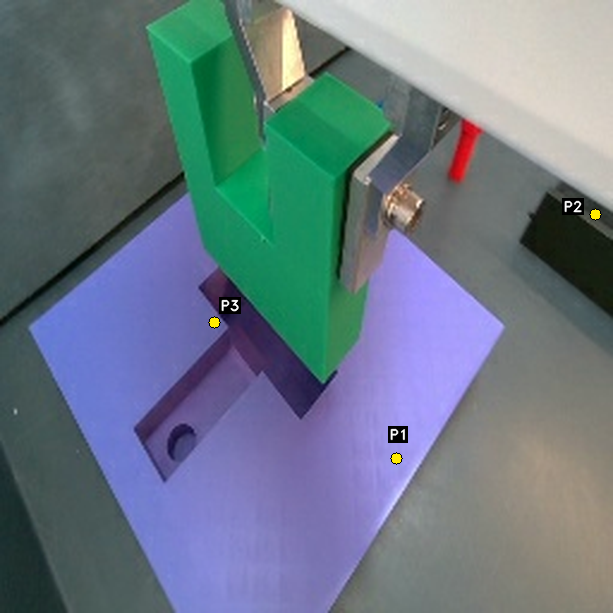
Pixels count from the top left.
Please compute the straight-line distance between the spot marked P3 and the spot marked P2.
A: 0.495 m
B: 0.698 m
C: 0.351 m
C
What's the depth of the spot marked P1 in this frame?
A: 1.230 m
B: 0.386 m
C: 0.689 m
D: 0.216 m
D
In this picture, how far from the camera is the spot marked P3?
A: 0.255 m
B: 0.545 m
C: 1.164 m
A
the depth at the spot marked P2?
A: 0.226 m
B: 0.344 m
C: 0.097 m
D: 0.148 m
B
